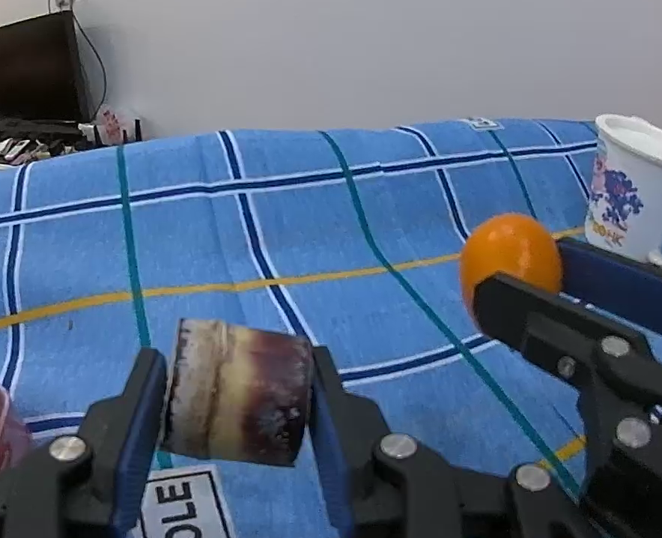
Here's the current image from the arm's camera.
Looking from the camera, how much further away is point (4, 17) than point (396, 42)? Answer in a sentence.
Answer:
With point (396, 42) set to zero depth, point (4, 17) sits at 10.7 inches.
Of point (8, 13) and point (68, 453), which has the smaller depth? Answer in a sentence.
Answer:
The nearer to the camera, of point (8, 13) and point (68, 453), is point (68, 453).
How far is point (8, 13) from point (579, 39)? Tell me briefly.
Answer:
Straight-line distance, point (8, 13) to point (579, 39): 85.4 inches.
What distance separates point (579, 39) from the camera? Answer in a sentence.
Answer:
The depth of point (579, 39) is 38.5 inches.
What's the distance to point (497, 399) from the camera position? Answer in a sentence.
Answer:
Looking through the camera, point (497, 399) is about 8.1 inches away.
What is the distance between the camera and point (442, 364)? Answer in a sentence.
Answer:
The estimated depth of point (442, 364) from the camera is 8.9 inches.
Could you work out the distance between point (442, 364) and point (68, 453)? Answer in a sentence.
Answer:
The distance separating point (442, 364) and point (68, 453) is roughly 7.5 inches.
